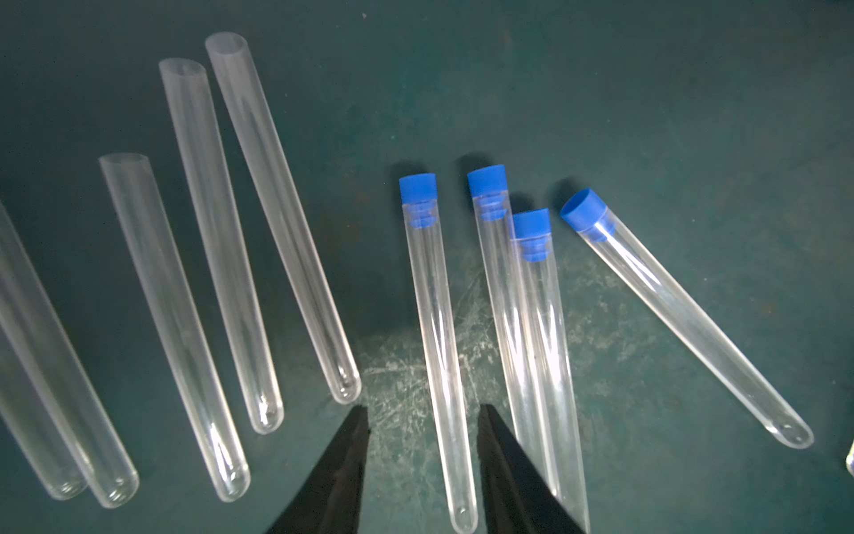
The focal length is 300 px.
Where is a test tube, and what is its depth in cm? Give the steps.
Pixel: (585, 212)
Endpoints: (676, 335), (702, 310)
Apparent span = √((702 − 676)² + (335 − 310)²) = 36 px
Actual span ≈ 1.6 cm
Distance from the camera = focal length × actual span / apparent span = 300 × 1.6 / 36 = 13.3 cm
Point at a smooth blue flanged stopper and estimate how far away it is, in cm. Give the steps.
Pixel: (532, 225)
Endpoints: (529, 211), (537, 261)
Apparent span = √((537 − 529)² + (261 − 211)²) = 51 px
Actual span ≈ 2.2 cm
Distance from the camera = focal length × actual span / apparent span = 300 × 2.2 / 51 = 12.9 cm
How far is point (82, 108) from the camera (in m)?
0.124
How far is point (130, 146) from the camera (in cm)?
12.6
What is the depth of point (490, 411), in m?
0.090
